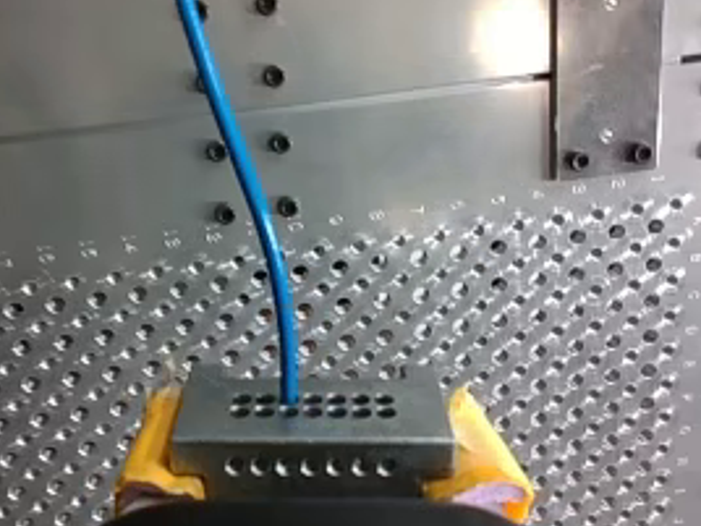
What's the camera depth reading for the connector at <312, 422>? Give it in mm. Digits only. 117
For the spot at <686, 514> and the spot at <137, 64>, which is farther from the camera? spot at <686, 514>
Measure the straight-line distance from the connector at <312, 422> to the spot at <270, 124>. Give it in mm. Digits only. 267
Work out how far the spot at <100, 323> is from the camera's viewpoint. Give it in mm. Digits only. 381
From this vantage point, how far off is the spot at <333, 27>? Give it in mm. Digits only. 360
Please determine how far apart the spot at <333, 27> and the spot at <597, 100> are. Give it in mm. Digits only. 129
